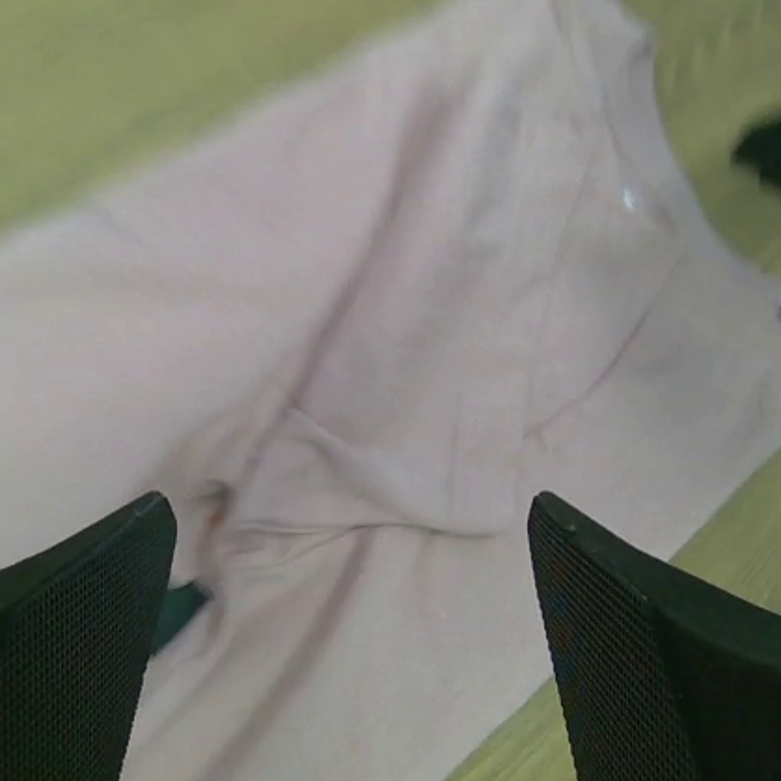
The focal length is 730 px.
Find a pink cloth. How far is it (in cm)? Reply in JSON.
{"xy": [433, 295], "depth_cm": 28.0}
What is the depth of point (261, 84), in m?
0.267
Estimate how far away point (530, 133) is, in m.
0.295
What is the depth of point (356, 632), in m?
0.256
